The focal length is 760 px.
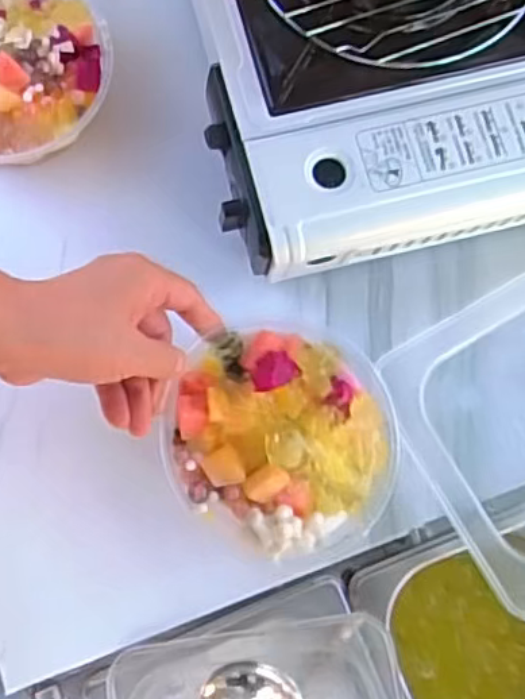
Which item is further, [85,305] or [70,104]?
[70,104]

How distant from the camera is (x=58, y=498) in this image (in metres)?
0.511

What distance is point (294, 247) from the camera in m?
0.463

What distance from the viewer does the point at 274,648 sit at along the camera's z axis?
49.7 cm

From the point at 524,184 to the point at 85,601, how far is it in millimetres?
381

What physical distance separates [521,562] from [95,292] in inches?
12.01

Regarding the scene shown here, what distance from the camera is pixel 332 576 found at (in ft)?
1.683

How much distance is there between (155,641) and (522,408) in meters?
0.278

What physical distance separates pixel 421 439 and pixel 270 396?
0.108m

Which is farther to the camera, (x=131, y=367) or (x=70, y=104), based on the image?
(x=70, y=104)

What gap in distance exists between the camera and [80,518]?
511mm

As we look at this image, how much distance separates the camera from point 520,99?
1.575ft

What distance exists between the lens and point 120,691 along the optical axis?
19.40 inches

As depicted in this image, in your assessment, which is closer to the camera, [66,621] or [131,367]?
[131,367]

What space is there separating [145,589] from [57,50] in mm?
360

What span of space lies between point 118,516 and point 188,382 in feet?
0.359

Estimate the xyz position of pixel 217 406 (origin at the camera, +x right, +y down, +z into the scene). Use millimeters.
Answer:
(-28, 32, 463)

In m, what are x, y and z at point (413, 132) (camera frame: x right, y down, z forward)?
(0.093, -0.137, 0.468)

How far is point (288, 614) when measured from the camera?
50.4 cm

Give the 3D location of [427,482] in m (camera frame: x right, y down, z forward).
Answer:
(0.102, 0.080, 0.508)

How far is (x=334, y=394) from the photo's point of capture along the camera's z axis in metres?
0.481
